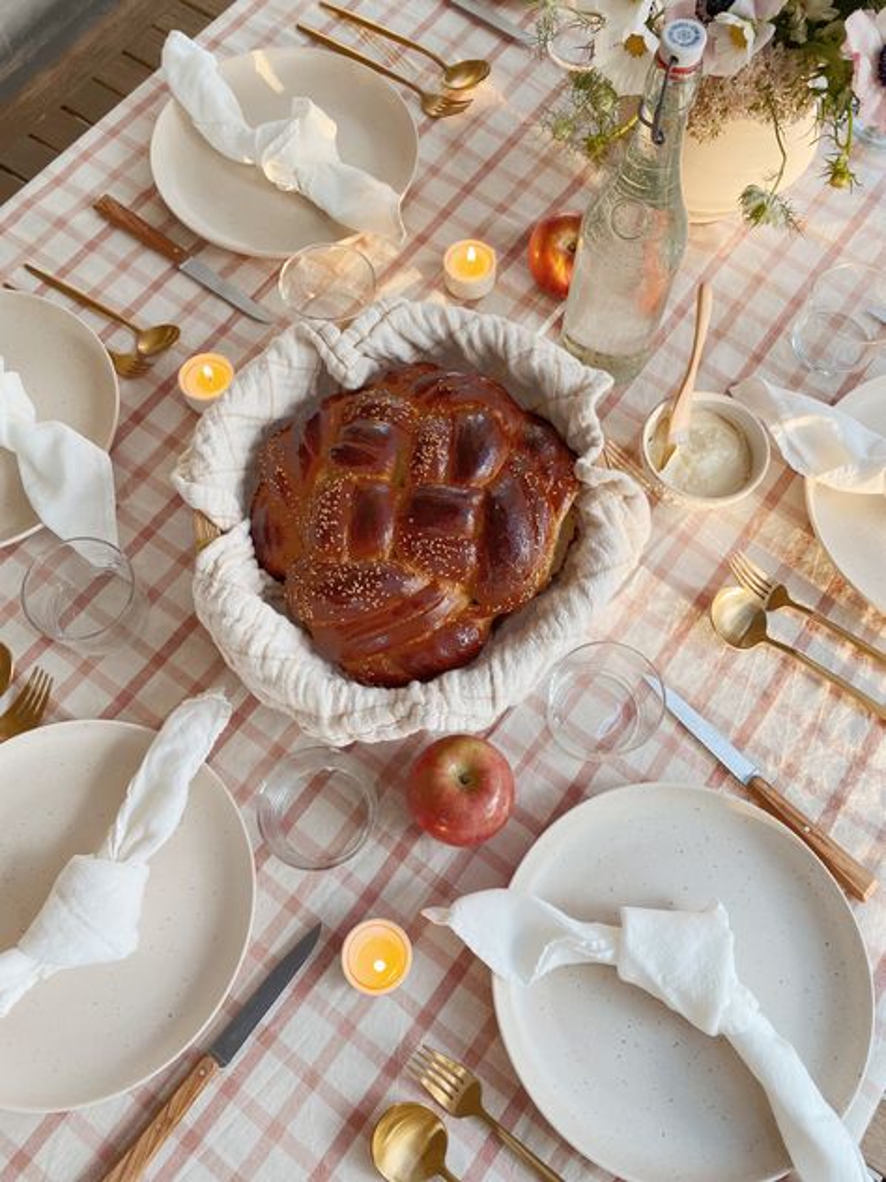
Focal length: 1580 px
**distance camera the glass water bottle**
~125.0 cm

**Using depth, how far is the braided challah bread at <410, 520> from the folded napkin on plate at <673, 980>?**
~38.3 cm

**Depth estimate for the folded napkin on plate at <673, 980>, please.**
~113.7 cm

**Estimate depth: the braided challah bread.**
~116.2 cm

**distance from the surface at <432, 483> to the white linen bread basket liner at <258, 593>?**
~15.5 cm

**Depth estimate for the white ceramic plate at <243, 187>, please.**
~144.8 cm

**Camera distance of the white linen bread basket liner?**
~118.8 cm

